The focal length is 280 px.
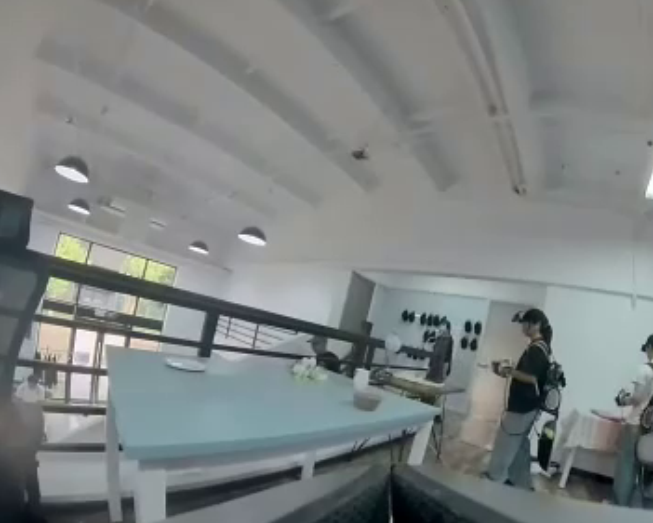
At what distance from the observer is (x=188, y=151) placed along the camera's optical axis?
4936mm

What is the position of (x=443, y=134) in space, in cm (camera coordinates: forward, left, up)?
(333.6, -139.7, 166.0)

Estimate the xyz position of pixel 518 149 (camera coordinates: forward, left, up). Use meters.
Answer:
(2.633, -1.995, 1.333)

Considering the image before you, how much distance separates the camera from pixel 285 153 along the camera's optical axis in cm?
480.6

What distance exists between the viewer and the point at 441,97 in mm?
2859

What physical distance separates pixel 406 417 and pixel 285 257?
5.395 metres

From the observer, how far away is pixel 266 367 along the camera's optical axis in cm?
129.2

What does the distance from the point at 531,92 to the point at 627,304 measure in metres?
2.519

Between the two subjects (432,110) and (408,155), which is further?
(408,155)

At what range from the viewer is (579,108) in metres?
1.930

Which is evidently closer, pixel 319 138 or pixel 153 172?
pixel 319 138

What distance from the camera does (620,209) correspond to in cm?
232.5

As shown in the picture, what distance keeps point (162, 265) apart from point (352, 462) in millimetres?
6579

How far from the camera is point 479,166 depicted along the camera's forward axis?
3545 millimetres

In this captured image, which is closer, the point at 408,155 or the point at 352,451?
the point at 352,451

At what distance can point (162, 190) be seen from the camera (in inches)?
232.56

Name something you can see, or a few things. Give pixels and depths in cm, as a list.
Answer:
- table (235, 414): 60.9 cm

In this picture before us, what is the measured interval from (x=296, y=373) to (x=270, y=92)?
12.412 feet
